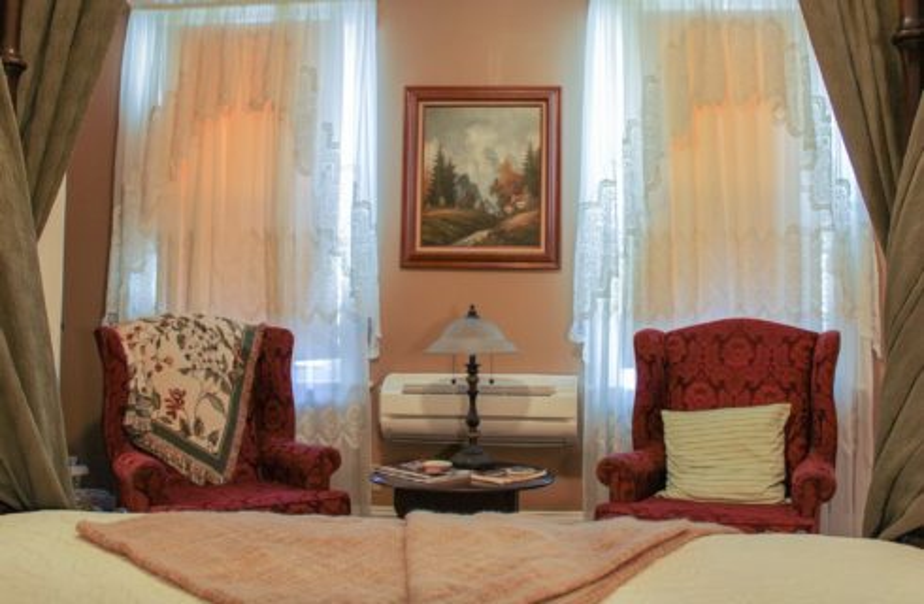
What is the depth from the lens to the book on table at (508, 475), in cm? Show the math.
Edges: (470, 480), (546, 470)
True size across the line of sight ≈ 29.6 cm
Size in the image = √((546 − 470)² + (480 − 470)²) = 77 px
Focal length ≈ 880 px
Distance from the camera = focal length × true size / size in the image = 880 × 29.6 / 77 = 338.3 cm
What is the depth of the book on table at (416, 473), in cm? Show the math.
Edges: (372, 472), (471, 472)
True size across the line of sight ≈ 37.8 cm
Size in the image = 471 − 372 = 99 px
Distance from the camera = focal length × true size / size in the image = 880 × 37.8 / 99 = 336.0 cm
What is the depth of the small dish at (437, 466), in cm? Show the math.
Edges: (421, 467), (452, 467)
True size across the line of sight ≈ 12.2 cm
Size in the image = 452 − 421 = 31 px
Distance from the camera = focal length × true size / size in the image = 880 × 12.2 / 31 = 346.3 cm
